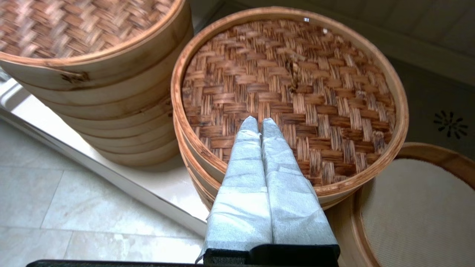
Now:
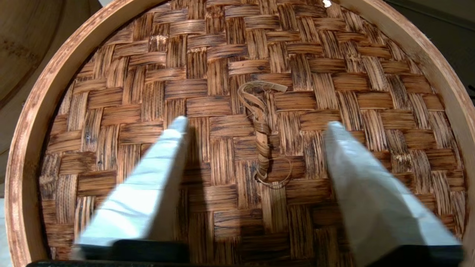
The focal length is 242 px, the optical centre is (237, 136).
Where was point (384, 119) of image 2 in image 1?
[352, 77]
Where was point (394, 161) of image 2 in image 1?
[357, 94]
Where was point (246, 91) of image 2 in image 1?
[284, 59]
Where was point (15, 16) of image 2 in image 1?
[181, 20]
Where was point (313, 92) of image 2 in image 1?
[317, 62]
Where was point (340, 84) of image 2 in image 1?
[330, 61]
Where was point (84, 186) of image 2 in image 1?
[204, 90]
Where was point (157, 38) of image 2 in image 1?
[240, 37]
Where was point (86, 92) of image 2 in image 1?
[205, 56]
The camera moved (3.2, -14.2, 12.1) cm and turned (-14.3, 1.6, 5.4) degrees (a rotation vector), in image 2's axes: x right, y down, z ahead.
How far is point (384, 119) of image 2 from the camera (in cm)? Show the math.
Same point in image 1: (352, 77)
Lens distortion: small
Corrected for the turn = (352, 77) rotated by (14.3, -1.6, -5.4) degrees = (346, -3)
Parallax in y = -3 - 119 = -122 px
Pixels from centre = -3 - 136 = -139 px
Depth = (focal length * move down - pixels from centre * move ahead) / parallax = (242 * (-14.2) - (-139) * 12.1) / (-122) = (-3436.4 - (-1681.9)) / (-122) = -1754.5 / (-122) = 14.4 cm
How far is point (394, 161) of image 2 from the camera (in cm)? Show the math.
Same point in image 1: (357, 94)
Lens distortion: small
Corrected for the turn = (357, 94) rotated by (14.3, -1.6, -5.4) degrees = (351, 17)
Parallax in y = 17 - 161 = -144 px
Pixels from centre = 17 - 136 = -119 px
Depth = (focal length * move down - pixels from centre * move ahead) / parallax = (242 * (-14.2) - (-119) * 12.1) / (-144) = (-3436.4 - (-1439.9)) / (-144) = -1996.5 / (-144) = 13.9 cm
